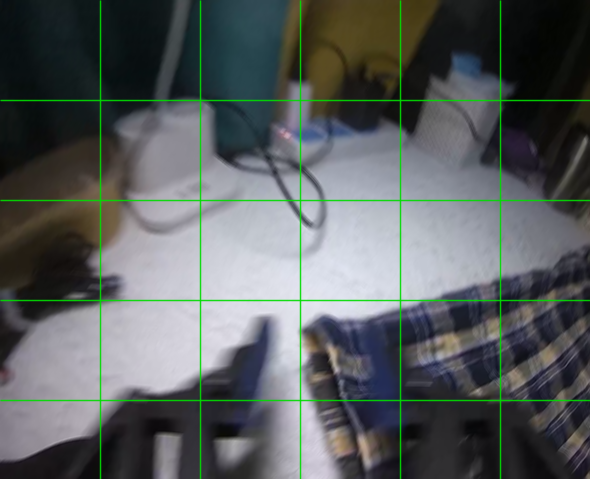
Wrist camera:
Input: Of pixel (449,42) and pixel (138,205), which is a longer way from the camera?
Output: pixel (449,42)
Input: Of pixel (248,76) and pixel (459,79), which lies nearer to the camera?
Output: pixel (248,76)
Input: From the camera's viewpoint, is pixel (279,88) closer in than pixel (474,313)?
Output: nope
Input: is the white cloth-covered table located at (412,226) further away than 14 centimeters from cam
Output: yep
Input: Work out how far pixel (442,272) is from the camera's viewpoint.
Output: 21.6 centimeters
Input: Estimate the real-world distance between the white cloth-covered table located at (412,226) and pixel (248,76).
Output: 21.4 centimeters
